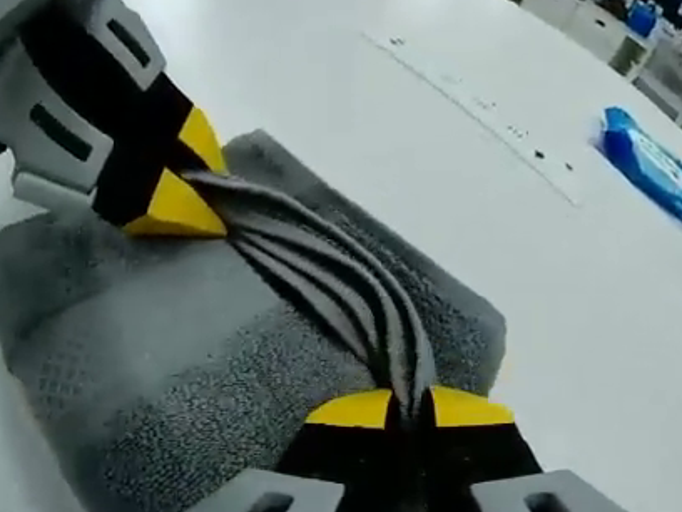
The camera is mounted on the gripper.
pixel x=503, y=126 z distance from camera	0.272 metres.
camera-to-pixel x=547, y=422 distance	0.140 metres.
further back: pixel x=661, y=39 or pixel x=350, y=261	Pixel x=661, y=39.
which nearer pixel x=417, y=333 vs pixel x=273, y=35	Pixel x=417, y=333.
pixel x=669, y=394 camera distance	0.148 metres.
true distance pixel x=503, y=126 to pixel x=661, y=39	2.541 metres.
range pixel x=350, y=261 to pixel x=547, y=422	0.127 metres.
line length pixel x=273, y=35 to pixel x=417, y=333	0.319 metres.
